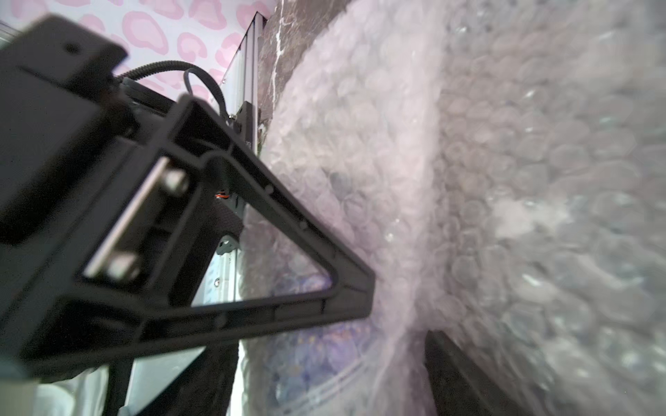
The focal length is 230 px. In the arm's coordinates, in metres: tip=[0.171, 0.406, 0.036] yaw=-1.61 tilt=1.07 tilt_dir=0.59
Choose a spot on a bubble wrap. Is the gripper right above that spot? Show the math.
Bubble wrap: pixel (468, 132)
Going straight down, the gripper lands at: (382, 332)
Error right in the picture ≈ 0.053 m
Error up in the picture ≈ 0.085 m
Picture right, in the arm's axes = (cos(yaw), sin(yaw)) = (cos(-1.61), sin(-1.61)) = (-0.039, -0.999)
Picture up, in the arm's axes = (-sin(yaw), cos(yaw)) = (0.999, -0.039)
Move = error right × picture right + error up × picture up = 0.053 × (-0.039, -0.999) + 0.085 × (0.999, -0.039) = (0.083, -0.056) m
New position = tip + move = (0.171, 0.406) + (0.083, -0.056) = (0.254, 0.350) m
Length of the move = √(0.083² + (-0.056)²) = 0.100 m
Lined up (within 0.02 m)? 0.100 ≥ 0.02, so no
